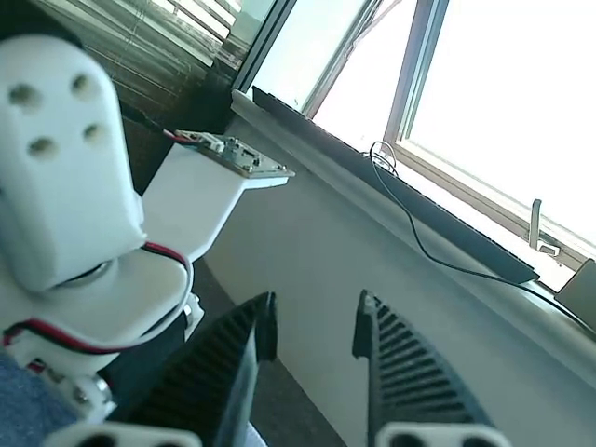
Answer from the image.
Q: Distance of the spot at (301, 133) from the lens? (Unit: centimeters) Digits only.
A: 58.2
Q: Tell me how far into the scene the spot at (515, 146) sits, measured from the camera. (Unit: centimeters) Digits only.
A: 61.8
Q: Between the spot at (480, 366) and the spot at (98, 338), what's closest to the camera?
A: spot at (98, 338)
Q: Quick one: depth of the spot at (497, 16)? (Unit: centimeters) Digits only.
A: 61.9
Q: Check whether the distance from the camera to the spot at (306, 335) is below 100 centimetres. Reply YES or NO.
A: YES
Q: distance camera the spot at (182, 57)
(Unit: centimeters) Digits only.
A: 63.4
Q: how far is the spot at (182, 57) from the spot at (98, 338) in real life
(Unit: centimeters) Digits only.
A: 59.9
